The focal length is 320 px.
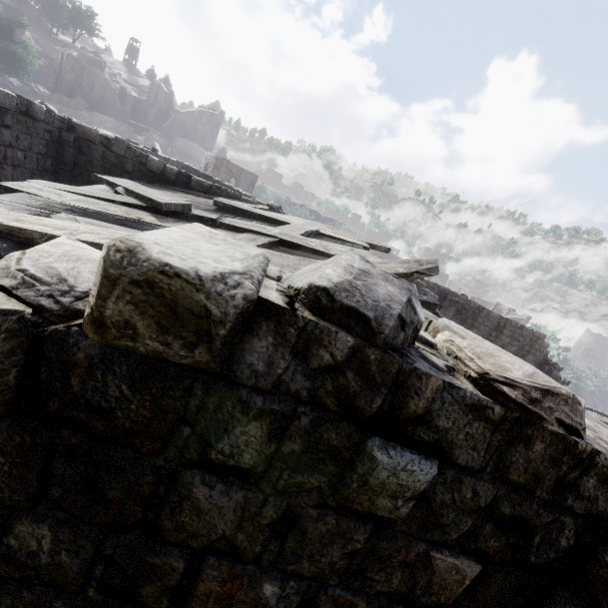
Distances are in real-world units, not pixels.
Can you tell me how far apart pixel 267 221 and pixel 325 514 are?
8.11 m

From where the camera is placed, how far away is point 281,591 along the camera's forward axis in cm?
152

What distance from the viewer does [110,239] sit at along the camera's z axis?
4.34 metres

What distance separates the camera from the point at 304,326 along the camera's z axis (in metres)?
1.12

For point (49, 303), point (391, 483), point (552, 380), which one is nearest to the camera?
point (49, 303)

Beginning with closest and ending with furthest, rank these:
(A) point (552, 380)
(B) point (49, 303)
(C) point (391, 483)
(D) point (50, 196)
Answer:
(B) point (49, 303) → (C) point (391, 483) → (A) point (552, 380) → (D) point (50, 196)

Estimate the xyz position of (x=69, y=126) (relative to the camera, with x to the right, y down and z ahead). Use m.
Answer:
(-6.94, -5.25, 9.43)

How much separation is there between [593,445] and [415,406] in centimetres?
89

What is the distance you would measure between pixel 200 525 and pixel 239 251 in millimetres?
1205

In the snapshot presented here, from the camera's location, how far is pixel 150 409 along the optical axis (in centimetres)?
118

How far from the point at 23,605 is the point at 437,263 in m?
6.45

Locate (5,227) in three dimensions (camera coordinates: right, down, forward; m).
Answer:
(-3.88, -1.00, 4.11)

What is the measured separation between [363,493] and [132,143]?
54.4 feet

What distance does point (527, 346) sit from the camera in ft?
76.3

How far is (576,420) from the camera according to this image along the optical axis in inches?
55.0

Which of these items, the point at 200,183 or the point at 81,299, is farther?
the point at 200,183

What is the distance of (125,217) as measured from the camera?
6.06 metres

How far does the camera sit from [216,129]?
77653mm

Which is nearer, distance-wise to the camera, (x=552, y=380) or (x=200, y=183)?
(x=552, y=380)

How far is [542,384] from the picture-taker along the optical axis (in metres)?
1.32

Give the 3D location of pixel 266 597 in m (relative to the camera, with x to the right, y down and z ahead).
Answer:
(-0.19, 1.43, 1.53)

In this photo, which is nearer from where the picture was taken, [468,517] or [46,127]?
[468,517]

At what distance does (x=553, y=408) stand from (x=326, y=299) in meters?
1.05
